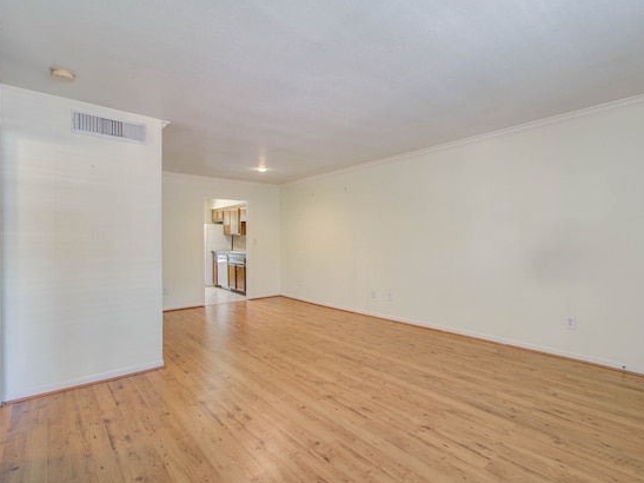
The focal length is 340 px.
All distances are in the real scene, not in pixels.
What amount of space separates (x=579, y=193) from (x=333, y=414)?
122 inches

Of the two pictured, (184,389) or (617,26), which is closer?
(617,26)

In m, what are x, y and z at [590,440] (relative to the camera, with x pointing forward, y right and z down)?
(2.03, 1.67, 1.23)

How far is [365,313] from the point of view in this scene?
18.5 feet

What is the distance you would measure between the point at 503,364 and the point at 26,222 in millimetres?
4378

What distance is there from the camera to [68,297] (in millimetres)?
3061

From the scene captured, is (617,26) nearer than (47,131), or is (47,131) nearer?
(617,26)

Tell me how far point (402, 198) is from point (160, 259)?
3.27m

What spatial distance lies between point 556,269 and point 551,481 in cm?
231

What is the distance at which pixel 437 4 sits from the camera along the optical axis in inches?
68.4

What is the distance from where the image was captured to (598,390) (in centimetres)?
264

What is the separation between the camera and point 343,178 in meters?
6.09

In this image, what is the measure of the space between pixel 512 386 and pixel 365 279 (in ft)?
10.0

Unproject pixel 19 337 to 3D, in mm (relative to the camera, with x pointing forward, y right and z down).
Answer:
(2866, -2372, 756)

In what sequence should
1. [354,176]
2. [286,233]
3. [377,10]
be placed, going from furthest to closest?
[286,233] → [354,176] → [377,10]

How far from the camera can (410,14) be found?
182cm

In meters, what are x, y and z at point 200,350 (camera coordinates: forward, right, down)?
(4.02, -1.37, 1.24)

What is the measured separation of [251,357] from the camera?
373 cm

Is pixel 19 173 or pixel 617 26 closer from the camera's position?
pixel 617 26

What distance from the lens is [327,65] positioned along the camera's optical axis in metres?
2.39

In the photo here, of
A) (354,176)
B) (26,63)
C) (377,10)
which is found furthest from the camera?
(354,176)

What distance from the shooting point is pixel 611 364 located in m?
3.04

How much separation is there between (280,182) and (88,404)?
5239 millimetres
